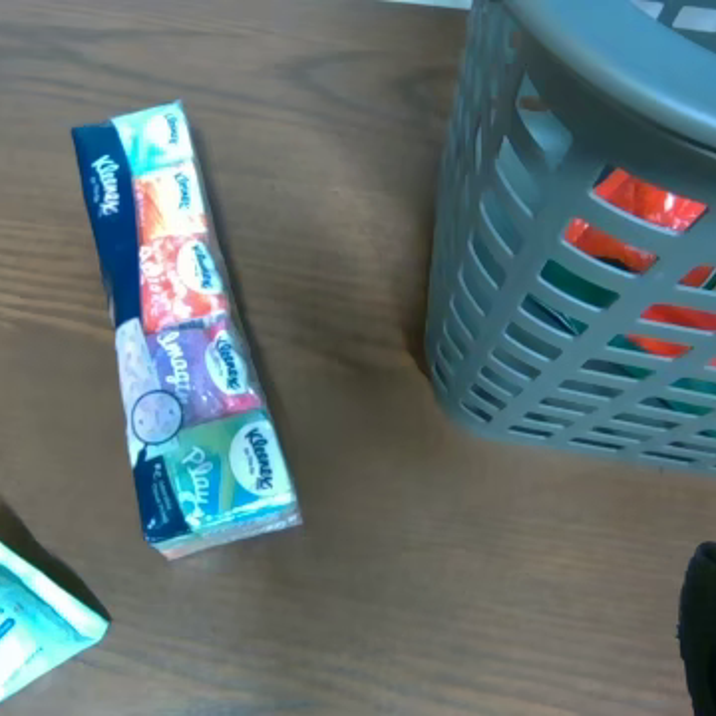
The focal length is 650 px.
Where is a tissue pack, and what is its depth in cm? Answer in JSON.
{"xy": [185, 327], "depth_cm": 33.5}
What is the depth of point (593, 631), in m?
0.33
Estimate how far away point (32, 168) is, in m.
0.46
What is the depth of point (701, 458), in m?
0.35
